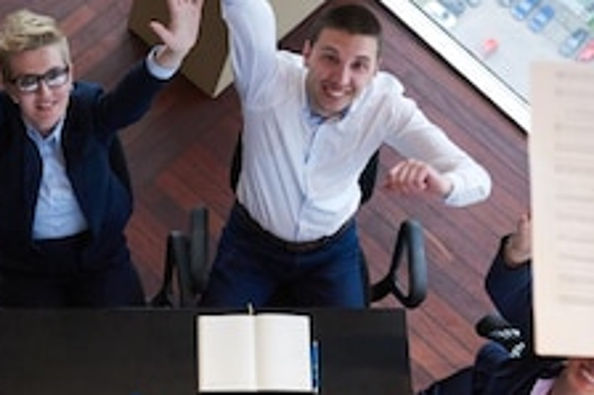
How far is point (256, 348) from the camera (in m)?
2.287
